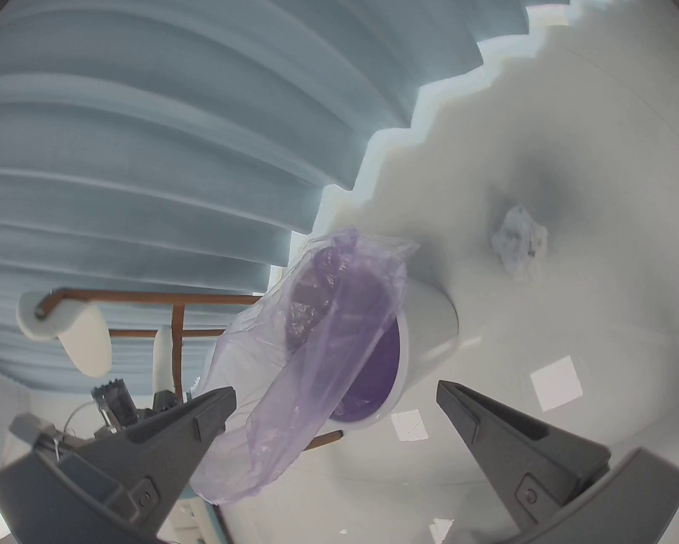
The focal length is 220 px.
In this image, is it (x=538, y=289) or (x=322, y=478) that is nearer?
(x=538, y=289)

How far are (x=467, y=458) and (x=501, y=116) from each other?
677 millimetres

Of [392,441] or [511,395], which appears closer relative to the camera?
[511,395]

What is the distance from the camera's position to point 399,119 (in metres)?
0.452

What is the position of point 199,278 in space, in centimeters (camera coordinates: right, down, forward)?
(-50.1, 1.7, 70.0)

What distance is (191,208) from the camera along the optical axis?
1.758ft

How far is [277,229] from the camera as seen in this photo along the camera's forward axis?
721 mm

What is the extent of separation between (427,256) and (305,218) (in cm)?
37.8

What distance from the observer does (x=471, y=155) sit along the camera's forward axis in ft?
1.254

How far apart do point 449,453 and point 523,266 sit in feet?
1.203

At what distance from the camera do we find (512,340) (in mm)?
291

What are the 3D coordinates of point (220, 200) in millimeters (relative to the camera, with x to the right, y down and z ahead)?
(-290, -177, 485)

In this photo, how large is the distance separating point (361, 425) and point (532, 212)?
0.415 metres

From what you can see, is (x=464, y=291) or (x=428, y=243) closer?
(x=464, y=291)

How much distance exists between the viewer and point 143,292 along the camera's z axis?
1.336 feet

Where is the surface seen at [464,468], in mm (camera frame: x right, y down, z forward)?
(238, 365, 282)

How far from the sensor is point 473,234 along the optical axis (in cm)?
36.8

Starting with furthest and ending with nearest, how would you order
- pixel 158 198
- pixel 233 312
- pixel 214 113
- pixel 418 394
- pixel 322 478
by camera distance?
1. pixel 233 312
2. pixel 322 478
3. pixel 158 198
4. pixel 418 394
5. pixel 214 113

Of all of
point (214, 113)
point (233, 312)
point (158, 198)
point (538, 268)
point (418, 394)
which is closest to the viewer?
point (538, 268)

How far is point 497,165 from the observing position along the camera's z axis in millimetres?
342

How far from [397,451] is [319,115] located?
0.792m

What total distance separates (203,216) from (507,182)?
738mm

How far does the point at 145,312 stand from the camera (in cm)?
69.7
